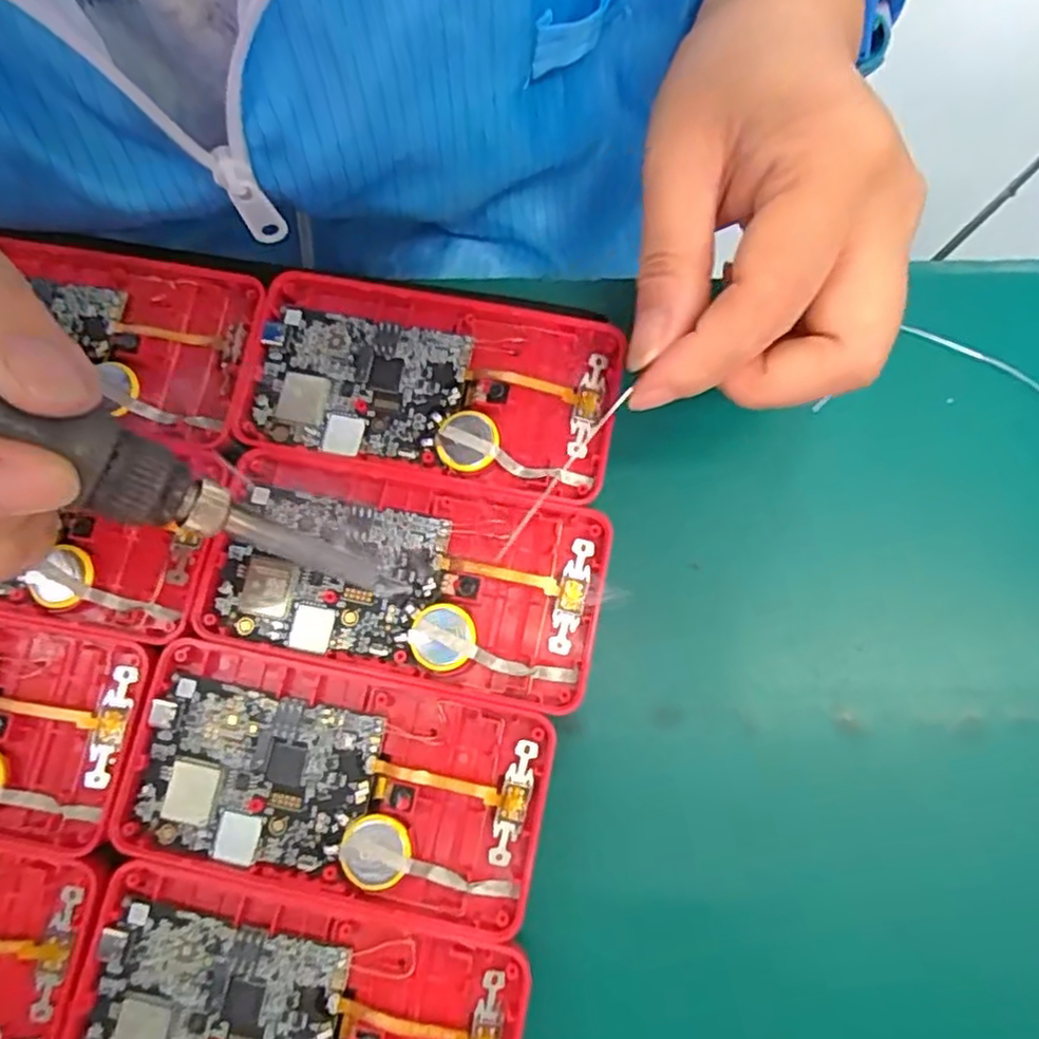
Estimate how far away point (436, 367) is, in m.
0.230
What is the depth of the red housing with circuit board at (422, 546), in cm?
22.0
